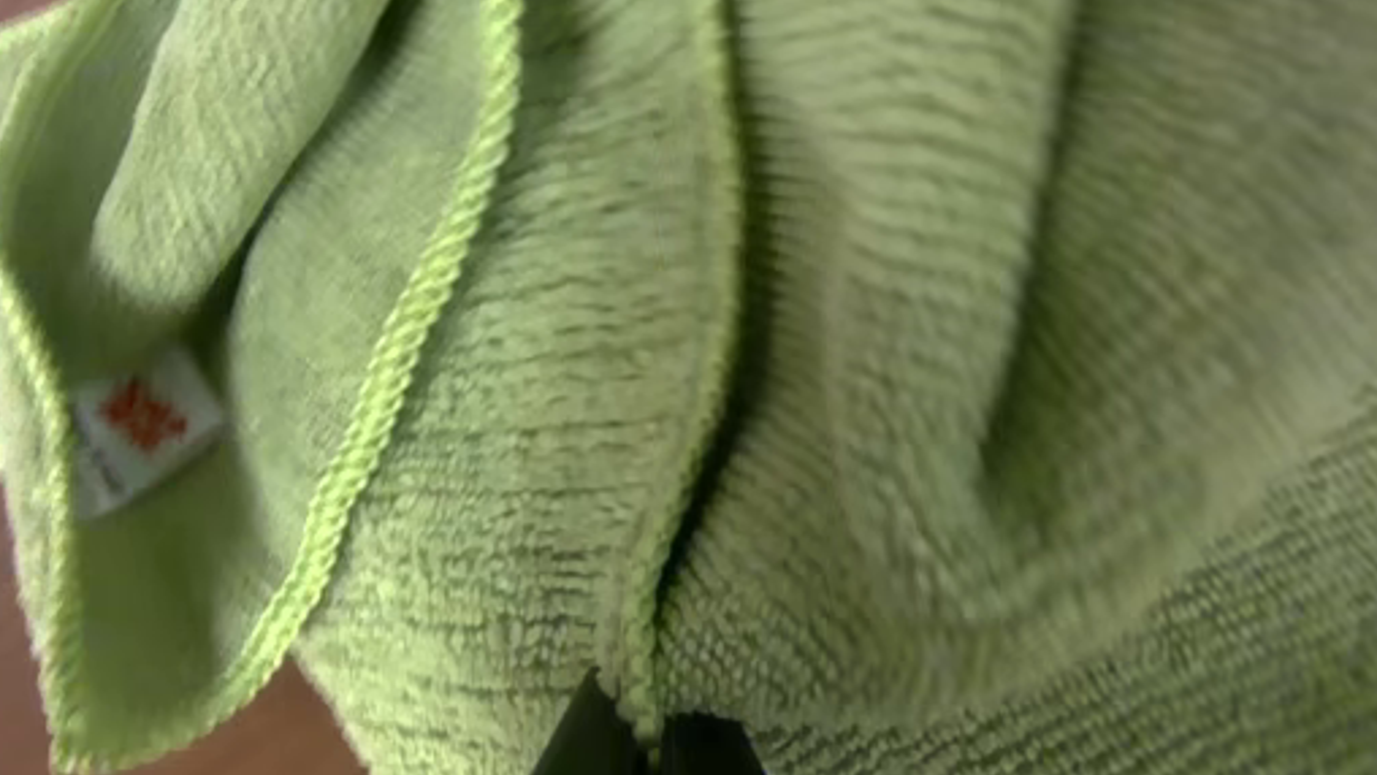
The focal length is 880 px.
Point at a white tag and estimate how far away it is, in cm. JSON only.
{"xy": [150, 415], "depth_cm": 12.0}
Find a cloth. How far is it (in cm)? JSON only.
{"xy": [836, 307], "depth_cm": 9.1}
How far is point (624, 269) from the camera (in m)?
0.101
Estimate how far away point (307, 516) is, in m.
0.116
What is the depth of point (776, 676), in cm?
9.0
